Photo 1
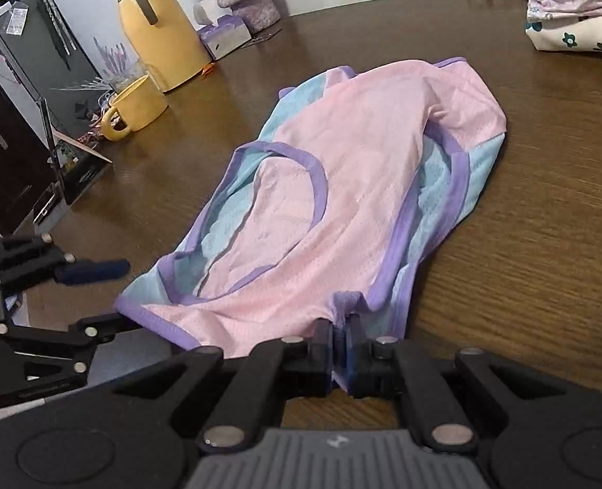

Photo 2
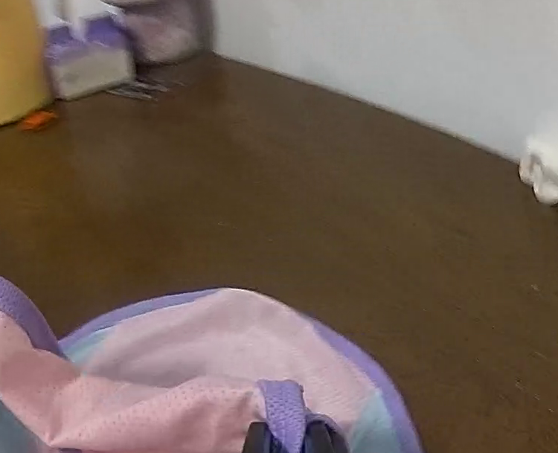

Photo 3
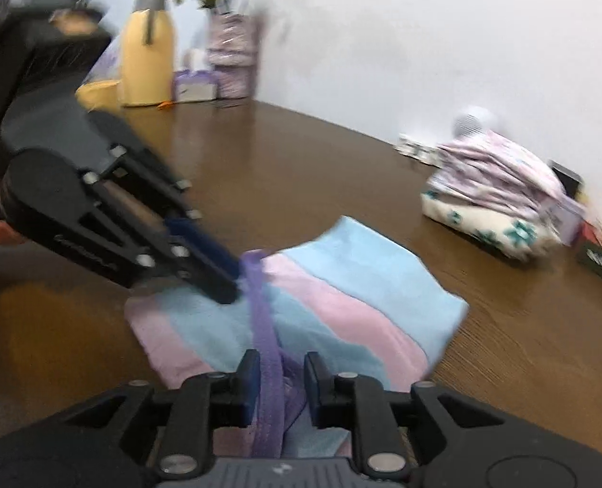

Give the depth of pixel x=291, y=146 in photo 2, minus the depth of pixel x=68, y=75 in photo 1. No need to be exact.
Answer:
-78 inches
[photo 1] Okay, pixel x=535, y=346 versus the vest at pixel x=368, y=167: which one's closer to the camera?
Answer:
pixel x=535, y=346
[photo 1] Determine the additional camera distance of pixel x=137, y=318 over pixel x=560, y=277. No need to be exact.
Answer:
3 inches
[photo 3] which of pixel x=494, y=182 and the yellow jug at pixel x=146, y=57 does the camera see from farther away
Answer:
the yellow jug at pixel x=146, y=57
